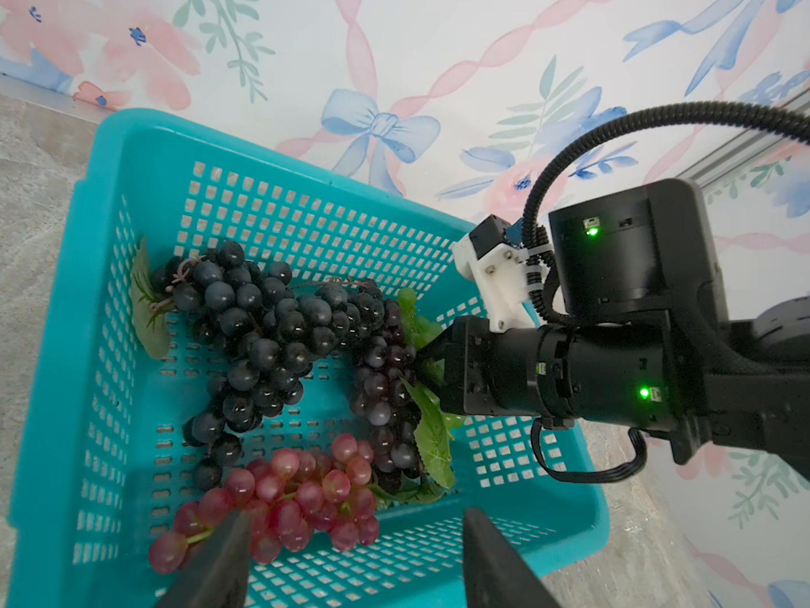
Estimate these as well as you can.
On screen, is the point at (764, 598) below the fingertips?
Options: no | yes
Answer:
yes
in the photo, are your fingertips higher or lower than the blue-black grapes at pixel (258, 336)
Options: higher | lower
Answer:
lower
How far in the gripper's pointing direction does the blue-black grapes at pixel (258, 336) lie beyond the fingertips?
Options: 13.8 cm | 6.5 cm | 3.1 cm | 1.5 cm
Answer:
13.8 cm
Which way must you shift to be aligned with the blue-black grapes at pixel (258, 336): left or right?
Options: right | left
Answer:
left
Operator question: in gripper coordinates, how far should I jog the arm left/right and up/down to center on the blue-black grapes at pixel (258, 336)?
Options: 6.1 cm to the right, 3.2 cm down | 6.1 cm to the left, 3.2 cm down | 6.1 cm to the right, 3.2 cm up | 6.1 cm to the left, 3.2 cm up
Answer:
6.1 cm to the left, 3.2 cm down
